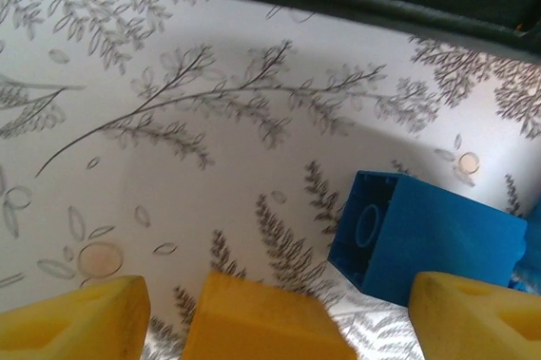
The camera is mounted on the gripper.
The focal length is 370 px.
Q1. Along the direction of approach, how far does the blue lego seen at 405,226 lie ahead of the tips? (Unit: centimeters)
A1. Approximately 0.7cm.

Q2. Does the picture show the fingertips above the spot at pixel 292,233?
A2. No.

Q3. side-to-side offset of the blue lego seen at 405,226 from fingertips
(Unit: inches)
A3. For the blue lego seen at 405,226: 1.2in right.

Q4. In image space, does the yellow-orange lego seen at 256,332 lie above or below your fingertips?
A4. In the camera image, the yellow-orange lego seen at 256,332 is below the fingertips.

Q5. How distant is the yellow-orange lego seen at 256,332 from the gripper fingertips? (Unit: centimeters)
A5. It measures 1.3cm.

